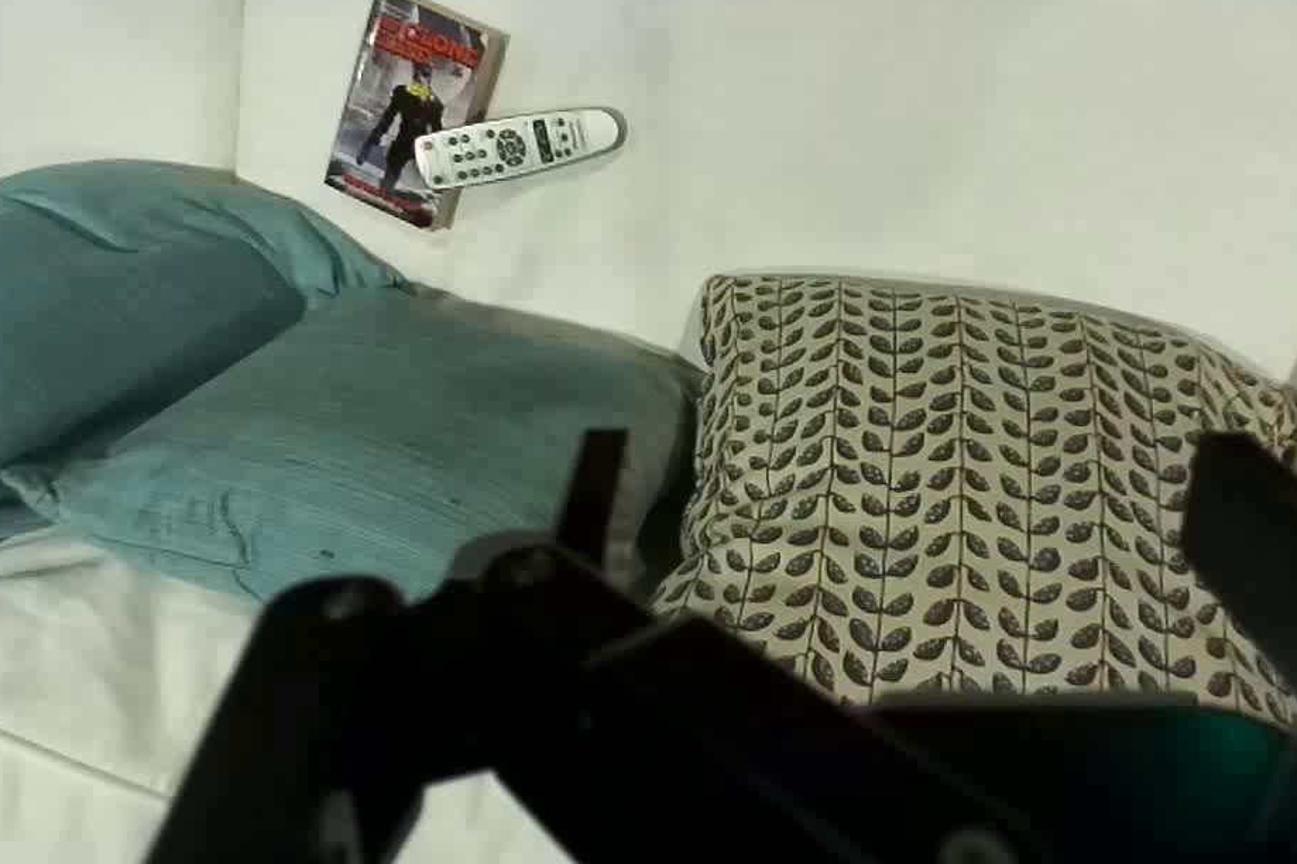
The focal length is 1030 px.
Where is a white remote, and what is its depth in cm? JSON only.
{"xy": [518, 148], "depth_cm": 83.8}
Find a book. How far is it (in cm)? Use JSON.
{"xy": [401, 86], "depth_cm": 84.9}
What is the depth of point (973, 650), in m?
0.604
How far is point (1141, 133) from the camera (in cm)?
74.6
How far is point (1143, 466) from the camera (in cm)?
66.3
